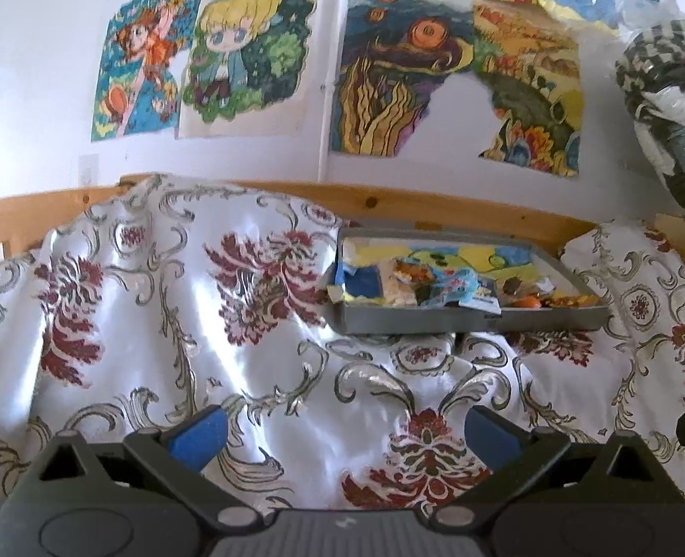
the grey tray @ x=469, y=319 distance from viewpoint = 385 millimeters
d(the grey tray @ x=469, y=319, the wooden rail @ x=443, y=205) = 293 millimeters
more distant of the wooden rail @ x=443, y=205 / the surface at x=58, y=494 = the wooden rail @ x=443, y=205
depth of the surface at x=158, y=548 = 42 millimeters
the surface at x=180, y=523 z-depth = 49 millimeters
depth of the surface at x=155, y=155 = 672 millimeters
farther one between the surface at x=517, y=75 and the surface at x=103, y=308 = the surface at x=517, y=75
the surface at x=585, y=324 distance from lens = 395 millimeters
